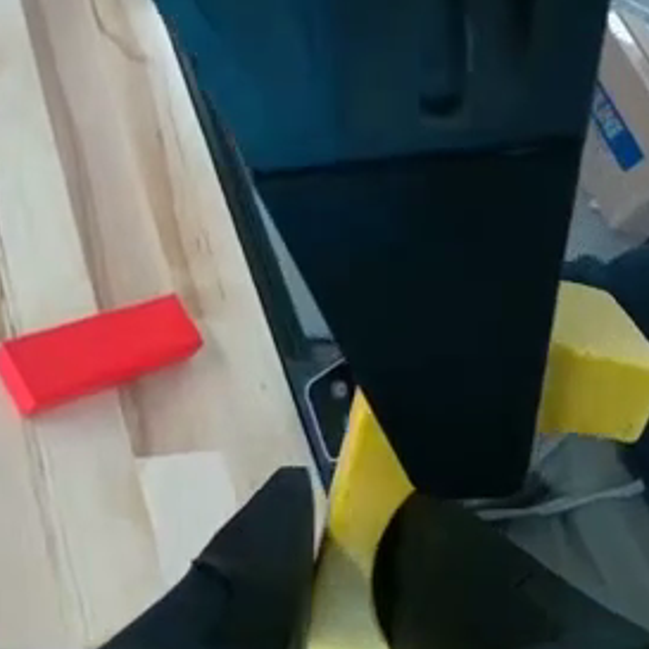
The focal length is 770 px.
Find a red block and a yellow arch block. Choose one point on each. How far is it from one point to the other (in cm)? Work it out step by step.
Red block: pixel (86, 355), depth: about 32.4 cm
Yellow arch block: pixel (602, 379), depth: about 8.6 cm
Offset in the image plane: about 11.7 cm
Depth offset = 32.4 - 8.6 = 23.8 cm
Straight-line distance = sqrt(offset in the image plane^2 + depth offset^2) = sqrt(11.7^2 + 23.8^2) = 26.5 cm
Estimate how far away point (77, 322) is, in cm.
32.9
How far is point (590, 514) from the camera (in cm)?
61.0
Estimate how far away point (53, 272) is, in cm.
35.3
